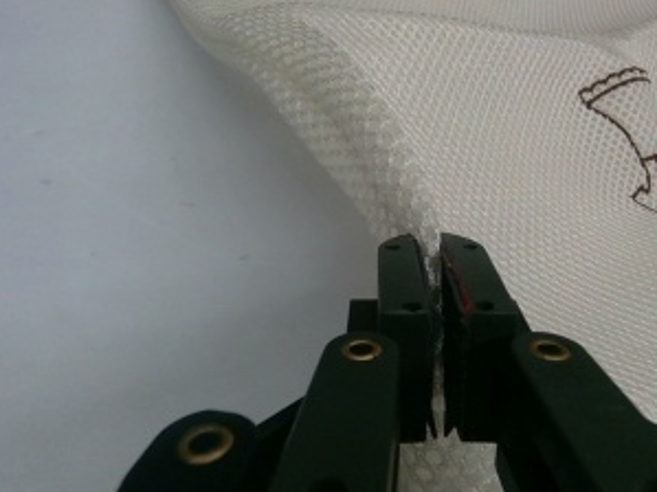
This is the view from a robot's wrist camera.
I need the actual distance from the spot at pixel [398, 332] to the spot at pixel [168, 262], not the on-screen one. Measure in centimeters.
roughly 12.5 centimeters
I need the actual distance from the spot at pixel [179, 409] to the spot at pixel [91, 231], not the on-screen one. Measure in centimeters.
roughly 7.5 centimeters
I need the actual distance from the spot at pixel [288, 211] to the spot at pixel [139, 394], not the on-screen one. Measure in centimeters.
roughly 8.6 centimeters
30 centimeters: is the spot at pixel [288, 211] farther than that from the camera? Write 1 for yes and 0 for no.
0
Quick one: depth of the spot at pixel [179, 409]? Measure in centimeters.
Somewhere near 15.6 centimeters.
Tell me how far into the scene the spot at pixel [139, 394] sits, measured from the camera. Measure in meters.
0.157 meters or so.
